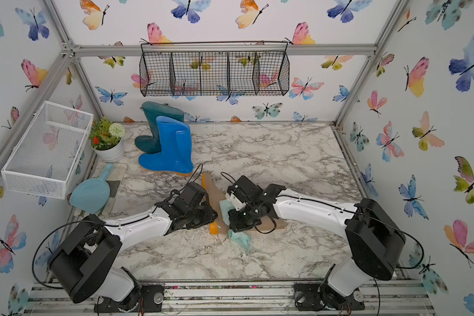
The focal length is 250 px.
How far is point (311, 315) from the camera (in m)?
0.727
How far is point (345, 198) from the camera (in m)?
0.970
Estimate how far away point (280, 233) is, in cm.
88.4
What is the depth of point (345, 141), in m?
1.223
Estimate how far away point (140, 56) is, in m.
0.925
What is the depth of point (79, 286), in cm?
41.8
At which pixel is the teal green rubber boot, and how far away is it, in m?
(147, 144), 1.089 m
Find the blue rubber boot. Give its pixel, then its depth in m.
(175, 137), 0.850 m
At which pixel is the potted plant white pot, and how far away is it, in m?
(107, 143), 1.028 m
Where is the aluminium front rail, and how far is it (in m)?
(398, 298), 0.765 m
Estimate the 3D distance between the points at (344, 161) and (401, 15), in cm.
57.8
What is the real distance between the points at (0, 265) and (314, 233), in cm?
96.7
